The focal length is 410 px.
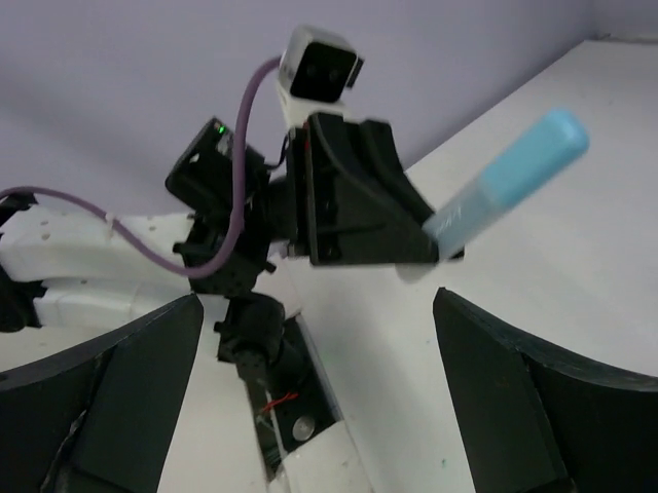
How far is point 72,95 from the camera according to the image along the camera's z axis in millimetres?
550

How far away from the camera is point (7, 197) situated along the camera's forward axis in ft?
1.309

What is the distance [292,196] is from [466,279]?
0.320m

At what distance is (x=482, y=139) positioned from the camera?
2.289 ft

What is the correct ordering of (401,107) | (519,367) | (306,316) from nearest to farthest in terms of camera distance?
(519,367), (306,316), (401,107)

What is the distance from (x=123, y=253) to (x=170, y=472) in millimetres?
360

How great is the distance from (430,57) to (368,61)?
0.113m

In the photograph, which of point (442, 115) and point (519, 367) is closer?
point (519, 367)

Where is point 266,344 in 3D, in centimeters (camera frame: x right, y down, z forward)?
(-7.1, 10.6, 45.3)

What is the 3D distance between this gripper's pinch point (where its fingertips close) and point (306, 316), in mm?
487

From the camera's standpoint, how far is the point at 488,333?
101mm

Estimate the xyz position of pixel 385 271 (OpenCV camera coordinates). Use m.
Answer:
(0.080, 0.033, 0.604)

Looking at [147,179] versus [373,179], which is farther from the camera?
[147,179]

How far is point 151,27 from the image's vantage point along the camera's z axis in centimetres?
54.3

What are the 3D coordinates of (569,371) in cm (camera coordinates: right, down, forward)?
(4.4, 2.3, 7.5)

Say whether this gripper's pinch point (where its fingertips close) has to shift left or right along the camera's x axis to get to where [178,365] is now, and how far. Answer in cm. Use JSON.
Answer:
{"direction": "left", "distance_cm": 4.2}

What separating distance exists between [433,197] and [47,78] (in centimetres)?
57.5

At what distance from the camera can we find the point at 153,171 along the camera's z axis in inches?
25.10

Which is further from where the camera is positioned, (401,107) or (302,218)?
(401,107)

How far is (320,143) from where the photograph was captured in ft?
0.860

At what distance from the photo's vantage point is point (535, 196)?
1.798 ft

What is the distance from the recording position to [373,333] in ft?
1.758

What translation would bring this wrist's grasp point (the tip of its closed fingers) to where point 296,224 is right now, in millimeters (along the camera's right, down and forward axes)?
(-18, -36, 123)

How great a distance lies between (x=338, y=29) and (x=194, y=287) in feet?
1.532

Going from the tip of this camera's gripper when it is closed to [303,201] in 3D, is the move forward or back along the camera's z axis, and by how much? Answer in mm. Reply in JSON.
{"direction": "forward", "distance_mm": 124}

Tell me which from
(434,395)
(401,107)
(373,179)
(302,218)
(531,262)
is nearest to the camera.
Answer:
(373,179)

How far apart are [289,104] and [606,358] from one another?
0.357 metres
